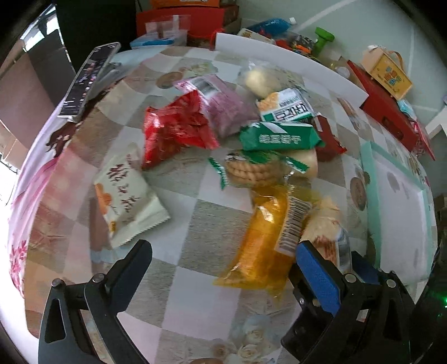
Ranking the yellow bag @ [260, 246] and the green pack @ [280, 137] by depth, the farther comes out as the green pack.
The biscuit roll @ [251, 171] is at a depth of 5.5 in.
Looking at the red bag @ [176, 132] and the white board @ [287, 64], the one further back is the white board.
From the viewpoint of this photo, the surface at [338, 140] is 8.2 in away.
